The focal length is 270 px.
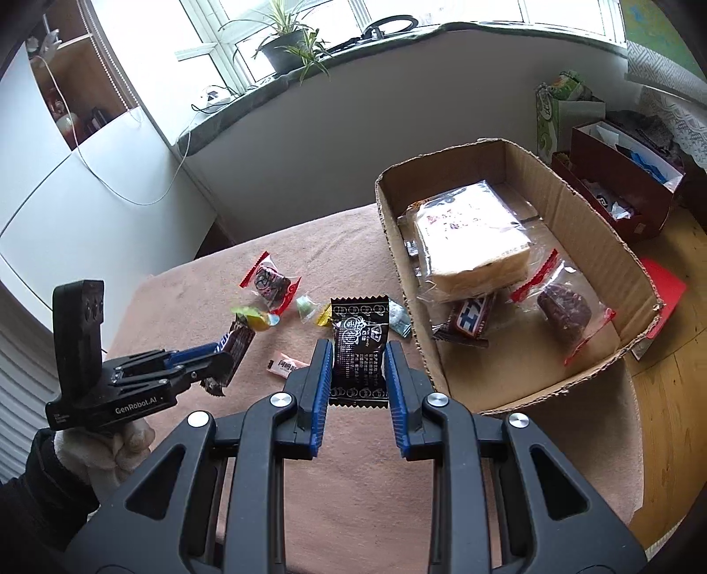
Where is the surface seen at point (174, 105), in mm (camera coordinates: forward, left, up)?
(656, 636, 614)

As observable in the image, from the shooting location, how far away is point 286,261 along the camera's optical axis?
346 millimetres

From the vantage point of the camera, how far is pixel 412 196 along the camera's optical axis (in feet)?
0.999

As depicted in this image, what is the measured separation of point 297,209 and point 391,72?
1.715 ft

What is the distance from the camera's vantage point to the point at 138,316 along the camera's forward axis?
425 mm

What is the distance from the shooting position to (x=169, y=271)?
0.477 metres

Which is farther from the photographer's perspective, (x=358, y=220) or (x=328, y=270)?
(x=358, y=220)

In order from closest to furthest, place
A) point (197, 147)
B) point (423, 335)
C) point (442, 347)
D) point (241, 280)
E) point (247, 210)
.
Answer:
point (423, 335)
point (442, 347)
point (241, 280)
point (197, 147)
point (247, 210)

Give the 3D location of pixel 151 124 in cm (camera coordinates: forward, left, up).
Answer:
(57.9, 64.6, 49.1)

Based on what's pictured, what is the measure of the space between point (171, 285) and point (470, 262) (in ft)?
1.646

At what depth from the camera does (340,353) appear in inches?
4.72

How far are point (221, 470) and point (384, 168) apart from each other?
2.617ft

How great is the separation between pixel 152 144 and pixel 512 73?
1.064 meters

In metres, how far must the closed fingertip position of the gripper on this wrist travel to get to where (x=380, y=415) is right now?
0.091

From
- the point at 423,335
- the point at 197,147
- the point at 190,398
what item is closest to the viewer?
the point at 423,335

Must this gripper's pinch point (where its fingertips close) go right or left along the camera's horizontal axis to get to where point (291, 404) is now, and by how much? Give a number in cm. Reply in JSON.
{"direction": "left", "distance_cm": 2.0}

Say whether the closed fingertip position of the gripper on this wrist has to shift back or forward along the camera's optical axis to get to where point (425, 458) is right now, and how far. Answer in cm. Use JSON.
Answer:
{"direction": "back", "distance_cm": 6.4}

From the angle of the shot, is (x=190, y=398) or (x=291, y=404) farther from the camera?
(x=190, y=398)

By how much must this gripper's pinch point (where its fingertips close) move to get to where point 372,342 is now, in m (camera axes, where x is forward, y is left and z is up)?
(-0.010, -0.007, 0.008)

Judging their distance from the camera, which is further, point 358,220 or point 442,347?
point 358,220

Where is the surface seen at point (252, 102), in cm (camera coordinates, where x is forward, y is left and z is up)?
(58.6, 27.8, 47.9)

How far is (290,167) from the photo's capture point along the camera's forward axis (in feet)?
2.455

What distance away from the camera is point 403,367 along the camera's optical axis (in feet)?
0.320

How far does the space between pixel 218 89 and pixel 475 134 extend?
1068 millimetres

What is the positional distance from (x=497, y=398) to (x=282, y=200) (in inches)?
32.74

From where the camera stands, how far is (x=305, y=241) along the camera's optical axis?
14.05 inches

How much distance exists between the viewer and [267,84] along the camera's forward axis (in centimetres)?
55.1
